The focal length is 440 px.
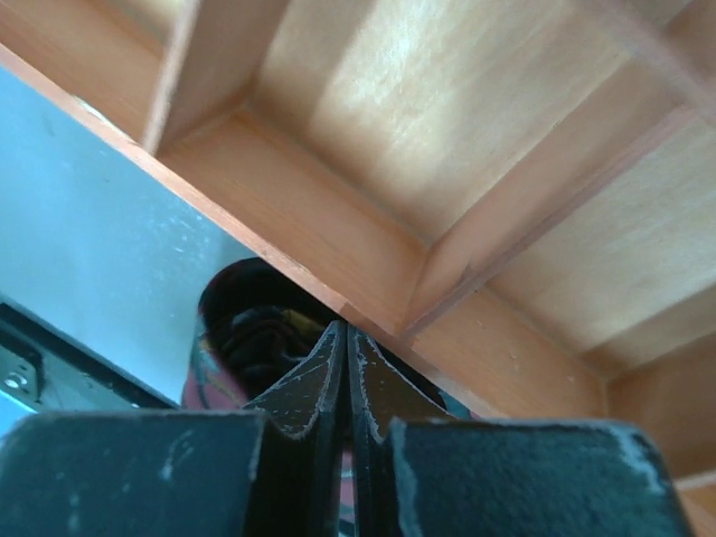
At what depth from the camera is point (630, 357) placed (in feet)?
0.503

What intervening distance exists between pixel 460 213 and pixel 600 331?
0.065m

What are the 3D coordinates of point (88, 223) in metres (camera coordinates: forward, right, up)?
(0.217, -0.134, 0.025)

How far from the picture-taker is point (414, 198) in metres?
0.146

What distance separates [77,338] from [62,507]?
0.317 m

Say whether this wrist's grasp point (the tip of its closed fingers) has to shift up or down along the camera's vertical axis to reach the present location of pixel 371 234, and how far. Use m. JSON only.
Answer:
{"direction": "up", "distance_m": 0.032}

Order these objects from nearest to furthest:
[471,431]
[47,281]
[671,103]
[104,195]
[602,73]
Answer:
[471,431], [671,103], [602,73], [104,195], [47,281]

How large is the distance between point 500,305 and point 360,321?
0.061 meters

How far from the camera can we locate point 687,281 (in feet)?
0.428

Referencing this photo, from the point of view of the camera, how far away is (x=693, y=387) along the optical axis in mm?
133

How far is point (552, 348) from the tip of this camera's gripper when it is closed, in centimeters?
7.5

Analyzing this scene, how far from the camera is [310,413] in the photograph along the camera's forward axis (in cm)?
7.5

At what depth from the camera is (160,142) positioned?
0.111 meters

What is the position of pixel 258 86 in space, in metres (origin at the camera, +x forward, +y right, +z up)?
(0.140, -0.032, 0.060)

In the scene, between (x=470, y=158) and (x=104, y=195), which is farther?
(x=104, y=195)

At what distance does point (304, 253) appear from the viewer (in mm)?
121

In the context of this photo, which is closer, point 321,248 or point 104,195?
point 321,248

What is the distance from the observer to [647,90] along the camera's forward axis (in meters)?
0.086

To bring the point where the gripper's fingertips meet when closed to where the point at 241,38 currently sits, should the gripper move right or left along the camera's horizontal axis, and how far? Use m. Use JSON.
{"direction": "left", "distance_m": 0.026}

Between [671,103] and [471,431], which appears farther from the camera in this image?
[671,103]

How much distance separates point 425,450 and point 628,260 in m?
0.128

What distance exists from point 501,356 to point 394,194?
0.208 ft

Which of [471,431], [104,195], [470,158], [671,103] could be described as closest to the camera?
[471,431]

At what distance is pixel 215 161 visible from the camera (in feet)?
0.405

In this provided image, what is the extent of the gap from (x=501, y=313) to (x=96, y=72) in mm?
145

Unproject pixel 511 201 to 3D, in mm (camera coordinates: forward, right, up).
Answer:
(111, 39, 18)

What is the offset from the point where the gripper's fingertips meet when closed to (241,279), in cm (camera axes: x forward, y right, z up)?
(1.4, -4.0, 1.8)
